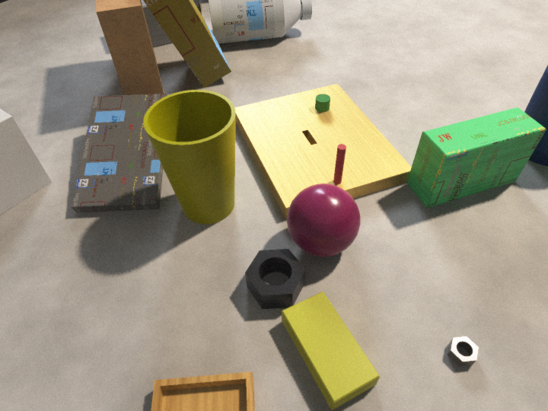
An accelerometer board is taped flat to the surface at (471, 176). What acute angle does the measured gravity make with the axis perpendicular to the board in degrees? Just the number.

90

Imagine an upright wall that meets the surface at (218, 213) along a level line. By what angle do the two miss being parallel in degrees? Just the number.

6

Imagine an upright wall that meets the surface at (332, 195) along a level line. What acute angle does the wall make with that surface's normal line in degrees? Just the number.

10

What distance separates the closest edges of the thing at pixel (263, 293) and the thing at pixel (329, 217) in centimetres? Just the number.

0.7

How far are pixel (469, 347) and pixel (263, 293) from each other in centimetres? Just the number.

14.2

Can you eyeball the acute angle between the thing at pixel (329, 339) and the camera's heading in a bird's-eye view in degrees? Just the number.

25

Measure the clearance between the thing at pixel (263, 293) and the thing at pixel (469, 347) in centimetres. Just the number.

10.8

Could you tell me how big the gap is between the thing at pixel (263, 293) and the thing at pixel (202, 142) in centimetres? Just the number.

5.7

